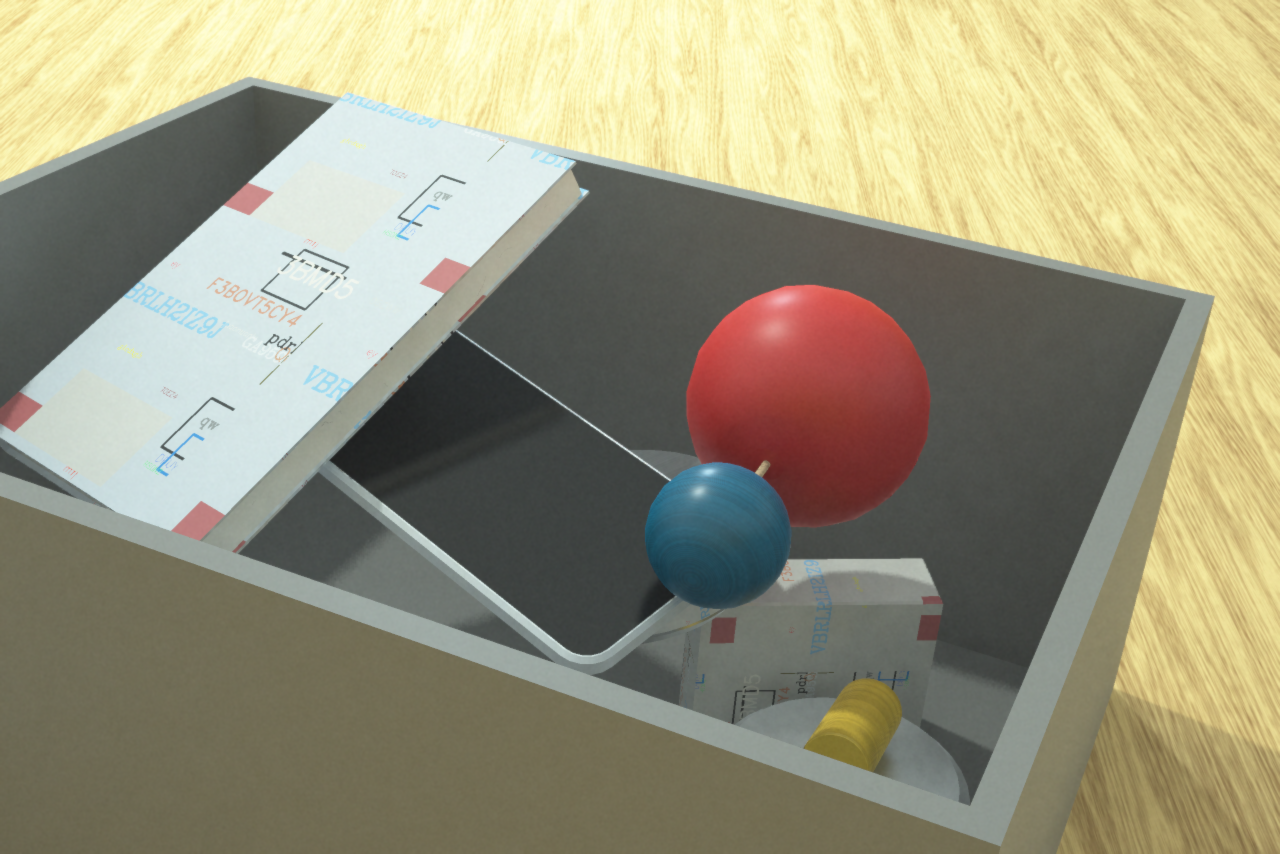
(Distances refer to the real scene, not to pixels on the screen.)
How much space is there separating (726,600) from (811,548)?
0.205 meters

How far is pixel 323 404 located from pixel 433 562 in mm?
60

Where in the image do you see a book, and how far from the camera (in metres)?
[286,320], 0.551 metres

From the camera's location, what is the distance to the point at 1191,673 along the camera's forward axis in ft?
2.186

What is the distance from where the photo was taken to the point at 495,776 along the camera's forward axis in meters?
0.383

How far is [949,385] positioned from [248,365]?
0.254 meters

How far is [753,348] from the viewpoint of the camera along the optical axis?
511mm

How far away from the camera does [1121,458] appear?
0.469 metres

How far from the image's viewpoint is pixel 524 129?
1164 mm

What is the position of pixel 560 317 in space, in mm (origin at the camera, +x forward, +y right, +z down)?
(680, -32, -45)

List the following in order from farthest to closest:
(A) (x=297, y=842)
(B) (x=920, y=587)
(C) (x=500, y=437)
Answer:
(B) (x=920, y=587) → (C) (x=500, y=437) → (A) (x=297, y=842)

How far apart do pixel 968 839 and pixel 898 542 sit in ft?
1.080

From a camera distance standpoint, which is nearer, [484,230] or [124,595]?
[124,595]

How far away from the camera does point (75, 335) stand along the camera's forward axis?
63.4cm

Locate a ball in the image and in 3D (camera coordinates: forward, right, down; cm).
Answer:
[718,536], at (46.6, 2.2, 3.1)

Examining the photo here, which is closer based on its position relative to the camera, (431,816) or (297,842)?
(431,816)

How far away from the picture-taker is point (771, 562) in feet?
1.554

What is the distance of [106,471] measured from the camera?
1.732ft

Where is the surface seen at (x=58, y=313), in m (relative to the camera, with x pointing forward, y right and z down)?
(0.622, -0.217, -0.042)
